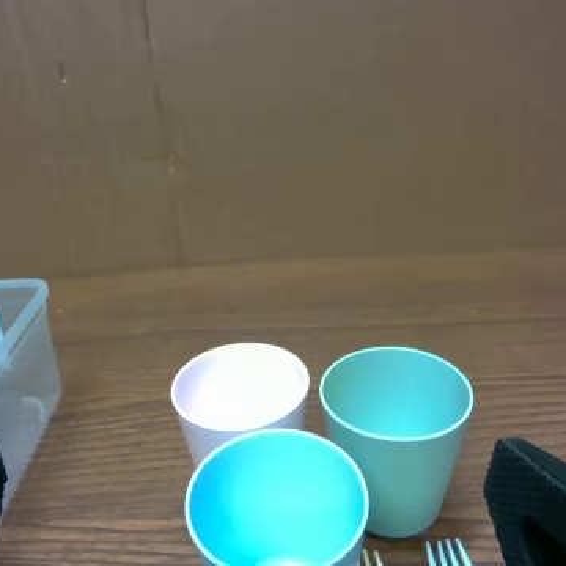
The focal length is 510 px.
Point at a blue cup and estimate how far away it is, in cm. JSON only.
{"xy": [275, 489], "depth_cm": 25.2}
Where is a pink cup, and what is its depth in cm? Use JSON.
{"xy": [239, 385], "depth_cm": 31.8}
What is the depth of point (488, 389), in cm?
38.4
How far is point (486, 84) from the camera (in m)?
0.533
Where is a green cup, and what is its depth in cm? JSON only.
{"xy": [393, 392], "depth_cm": 30.6}
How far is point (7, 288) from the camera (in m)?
0.394
